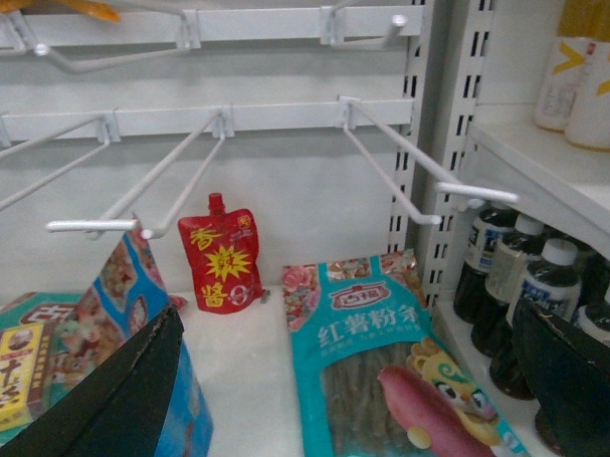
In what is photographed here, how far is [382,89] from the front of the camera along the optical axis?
0.492 meters

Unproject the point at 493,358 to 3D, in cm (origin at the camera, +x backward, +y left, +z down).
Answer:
(-52.6, -24.8, 17.1)

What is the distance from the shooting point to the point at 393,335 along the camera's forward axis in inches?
17.81

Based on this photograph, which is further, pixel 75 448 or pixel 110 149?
pixel 110 149

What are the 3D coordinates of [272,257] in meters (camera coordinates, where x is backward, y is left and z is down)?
(-0.598, 0.047, 0.043)

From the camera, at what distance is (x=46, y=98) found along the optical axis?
0.454 m

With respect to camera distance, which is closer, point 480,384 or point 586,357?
point 586,357

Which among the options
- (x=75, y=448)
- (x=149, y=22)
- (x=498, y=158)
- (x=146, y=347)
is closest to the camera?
(x=75, y=448)

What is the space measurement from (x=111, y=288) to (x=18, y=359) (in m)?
0.208

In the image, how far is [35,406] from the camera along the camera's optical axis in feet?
1.177

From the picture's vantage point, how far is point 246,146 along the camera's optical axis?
0.509 metres

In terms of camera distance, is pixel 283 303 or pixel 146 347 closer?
pixel 146 347

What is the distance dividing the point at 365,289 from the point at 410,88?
26.3 cm

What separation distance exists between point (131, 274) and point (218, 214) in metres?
0.196

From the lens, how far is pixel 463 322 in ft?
2.025

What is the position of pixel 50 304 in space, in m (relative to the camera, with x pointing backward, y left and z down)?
(-0.514, 0.323, 0.097)

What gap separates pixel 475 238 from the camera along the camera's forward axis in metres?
0.558

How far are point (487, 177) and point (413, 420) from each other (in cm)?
29.2

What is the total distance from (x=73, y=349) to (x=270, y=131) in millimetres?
339

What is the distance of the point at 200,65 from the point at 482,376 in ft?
1.704

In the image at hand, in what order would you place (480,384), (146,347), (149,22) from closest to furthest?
(146,347) < (149,22) < (480,384)

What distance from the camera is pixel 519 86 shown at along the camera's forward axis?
1.645 ft

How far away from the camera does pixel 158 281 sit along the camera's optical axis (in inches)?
14.04
